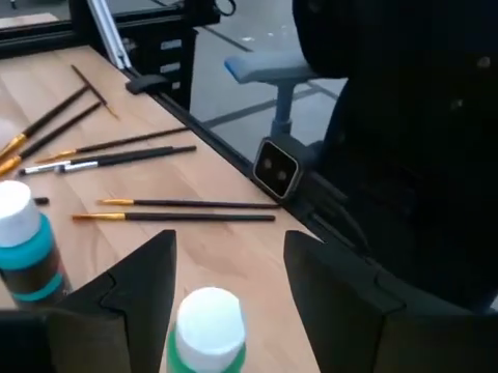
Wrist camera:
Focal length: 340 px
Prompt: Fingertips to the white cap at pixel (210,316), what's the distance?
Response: About 1.2 in straight-line.

